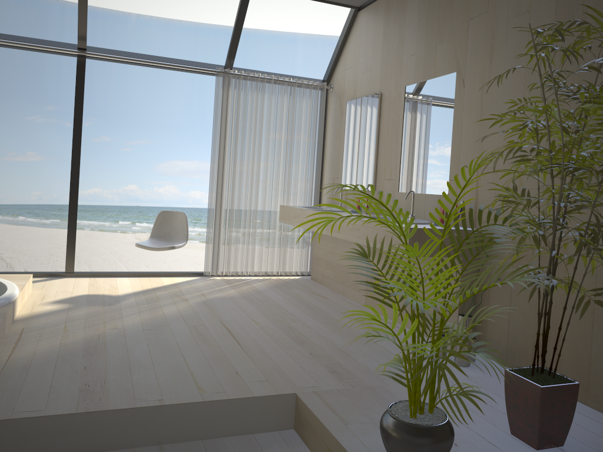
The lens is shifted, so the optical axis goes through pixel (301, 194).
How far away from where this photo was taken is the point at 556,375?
2145mm

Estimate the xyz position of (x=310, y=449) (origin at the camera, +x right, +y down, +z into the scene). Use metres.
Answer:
(0.04, 1.11, 2.28)

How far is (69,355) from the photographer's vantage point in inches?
110

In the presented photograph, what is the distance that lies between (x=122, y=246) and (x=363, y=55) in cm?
1167

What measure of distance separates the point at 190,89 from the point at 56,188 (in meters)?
4.57

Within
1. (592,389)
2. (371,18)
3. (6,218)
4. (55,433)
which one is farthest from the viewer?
(6,218)

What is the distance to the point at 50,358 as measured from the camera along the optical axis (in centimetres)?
273

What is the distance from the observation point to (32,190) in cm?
1378

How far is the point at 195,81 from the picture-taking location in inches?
597

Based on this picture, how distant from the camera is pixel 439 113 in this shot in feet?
12.5

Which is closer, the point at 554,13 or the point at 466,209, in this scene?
the point at 554,13

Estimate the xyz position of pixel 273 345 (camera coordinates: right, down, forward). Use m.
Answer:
(-0.17, 0.92, 3.18)

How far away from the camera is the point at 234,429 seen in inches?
93.1

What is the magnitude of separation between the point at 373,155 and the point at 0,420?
11.1 ft

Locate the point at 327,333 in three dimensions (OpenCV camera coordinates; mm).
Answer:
(176, 937, 3506)

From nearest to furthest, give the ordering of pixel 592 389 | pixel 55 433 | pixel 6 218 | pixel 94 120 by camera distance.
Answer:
pixel 55 433 < pixel 592 389 < pixel 6 218 < pixel 94 120

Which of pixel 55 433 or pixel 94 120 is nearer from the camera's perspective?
pixel 55 433

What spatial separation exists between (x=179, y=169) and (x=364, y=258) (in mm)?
13653

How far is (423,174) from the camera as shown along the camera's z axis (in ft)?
12.9

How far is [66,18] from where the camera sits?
13977mm

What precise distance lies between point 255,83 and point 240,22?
25.4 inches

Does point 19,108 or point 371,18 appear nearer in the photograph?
point 371,18

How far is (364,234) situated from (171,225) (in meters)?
2.07
